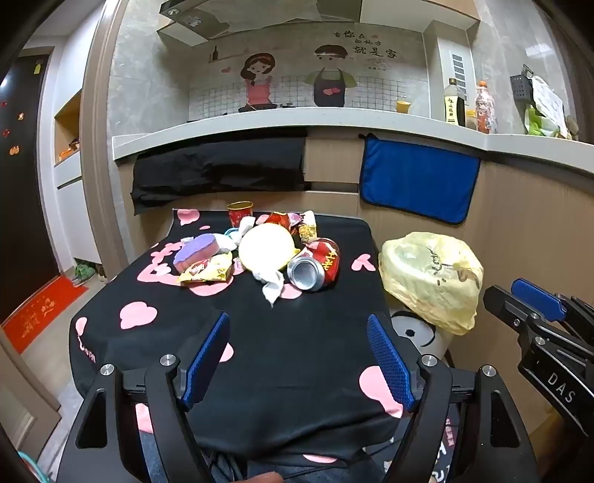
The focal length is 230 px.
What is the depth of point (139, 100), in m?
0.697
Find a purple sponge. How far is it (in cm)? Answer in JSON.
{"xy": [195, 253], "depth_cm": 44.3}
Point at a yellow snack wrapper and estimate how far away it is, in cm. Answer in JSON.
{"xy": [206, 270], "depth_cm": 41.8}
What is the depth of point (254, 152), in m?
0.584
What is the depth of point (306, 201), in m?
0.657
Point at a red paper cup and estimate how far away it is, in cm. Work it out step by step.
Location: (240, 212)
Opposite edges: (229, 216), (252, 209)
Size in the image = √((252 - 229)² + (216 - 209)²) = 24 px
Actual size ≈ 6.1 cm
Distance = focal length · actual size / size in the image = 230 · 6.1 / 24 = 58.5 cm
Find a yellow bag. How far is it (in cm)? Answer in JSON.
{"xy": [430, 277], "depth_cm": 37.2}
